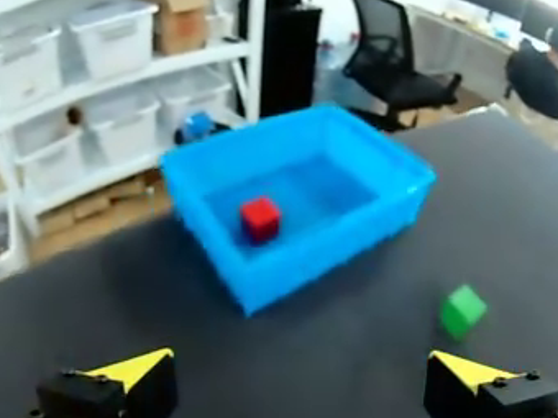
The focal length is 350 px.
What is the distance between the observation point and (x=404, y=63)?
1346 millimetres

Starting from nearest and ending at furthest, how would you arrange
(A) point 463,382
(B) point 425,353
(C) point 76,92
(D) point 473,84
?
(A) point 463,382 → (B) point 425,353 → (C) point 76,92 → (D) point 473,84

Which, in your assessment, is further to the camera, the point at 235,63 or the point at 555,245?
the point at 235,63

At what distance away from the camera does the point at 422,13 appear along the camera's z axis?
2.084 meters

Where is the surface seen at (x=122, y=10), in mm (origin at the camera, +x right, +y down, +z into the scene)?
(-573, -721, 1012)

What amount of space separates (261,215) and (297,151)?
13.4 cm

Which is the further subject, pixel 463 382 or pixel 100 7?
pixel 100 7

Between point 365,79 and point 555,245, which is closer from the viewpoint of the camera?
point 555,245

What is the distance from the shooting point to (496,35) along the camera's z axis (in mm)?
1862

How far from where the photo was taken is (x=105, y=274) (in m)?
0.301

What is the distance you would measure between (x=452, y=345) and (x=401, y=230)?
144 millimetres

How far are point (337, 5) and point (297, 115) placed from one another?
195.4 cm

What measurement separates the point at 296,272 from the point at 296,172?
0.173 m

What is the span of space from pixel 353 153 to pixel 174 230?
0.228 m

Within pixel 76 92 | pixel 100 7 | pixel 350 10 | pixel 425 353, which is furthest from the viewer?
pixel 350 10

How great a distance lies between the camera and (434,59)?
263.8cm

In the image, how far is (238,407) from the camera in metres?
0.221

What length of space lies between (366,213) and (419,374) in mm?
143

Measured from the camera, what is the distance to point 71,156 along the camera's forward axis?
1185 millimetres

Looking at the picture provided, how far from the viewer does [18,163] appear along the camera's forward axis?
40.86 inches

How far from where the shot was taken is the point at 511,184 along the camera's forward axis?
18.13 inches

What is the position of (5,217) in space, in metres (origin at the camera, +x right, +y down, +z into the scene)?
(-1.138, 0.013, 1.109)

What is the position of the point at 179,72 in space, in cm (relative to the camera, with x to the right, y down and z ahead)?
(-47.5, -64.8, 151.1)
